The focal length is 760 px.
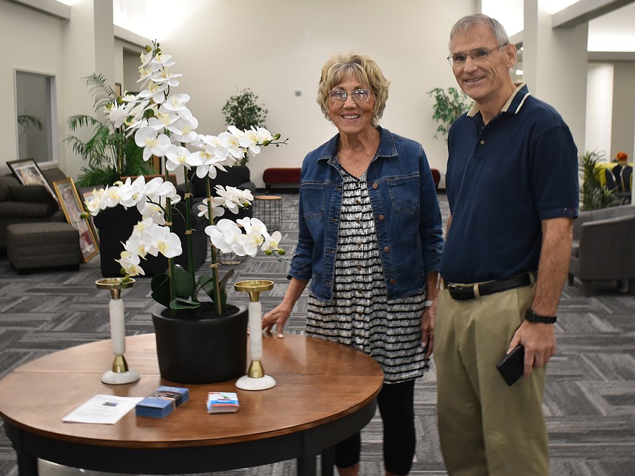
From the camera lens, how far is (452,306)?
223 centimetres

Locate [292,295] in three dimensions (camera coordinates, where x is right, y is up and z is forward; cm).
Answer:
(-8, -19, 256)

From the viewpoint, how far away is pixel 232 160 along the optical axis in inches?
75.9

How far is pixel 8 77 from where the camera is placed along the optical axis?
9.71 meters

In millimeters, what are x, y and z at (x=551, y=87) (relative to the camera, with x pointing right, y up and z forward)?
(3057, 1973, 9820)

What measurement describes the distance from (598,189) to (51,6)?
23.9 ft

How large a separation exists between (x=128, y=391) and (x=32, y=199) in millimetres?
7554

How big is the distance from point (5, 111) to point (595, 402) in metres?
8.19

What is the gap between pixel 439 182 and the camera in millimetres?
15512

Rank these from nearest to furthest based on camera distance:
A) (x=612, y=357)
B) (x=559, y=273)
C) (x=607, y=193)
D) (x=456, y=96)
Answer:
(x=559, y=273) → (x=612, y=357) → (x=607, y=193) → (x=456, y=96)

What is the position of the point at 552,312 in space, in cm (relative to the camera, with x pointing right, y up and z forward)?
(63, -20, 202)

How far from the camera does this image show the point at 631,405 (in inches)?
156

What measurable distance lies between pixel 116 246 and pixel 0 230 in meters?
1.95

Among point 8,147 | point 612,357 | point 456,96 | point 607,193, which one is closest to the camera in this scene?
point 612,357

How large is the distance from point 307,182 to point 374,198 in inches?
9.1

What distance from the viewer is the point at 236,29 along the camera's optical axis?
1610 cm

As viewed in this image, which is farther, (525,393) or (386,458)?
(386,458)

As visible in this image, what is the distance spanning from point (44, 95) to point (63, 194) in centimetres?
264

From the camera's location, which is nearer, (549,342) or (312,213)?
(549,342)

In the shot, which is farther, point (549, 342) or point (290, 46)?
point (290, 46)

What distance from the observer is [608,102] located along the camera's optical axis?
1794 centimetres

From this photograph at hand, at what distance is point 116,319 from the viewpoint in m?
2.01

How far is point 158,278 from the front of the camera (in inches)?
77.1
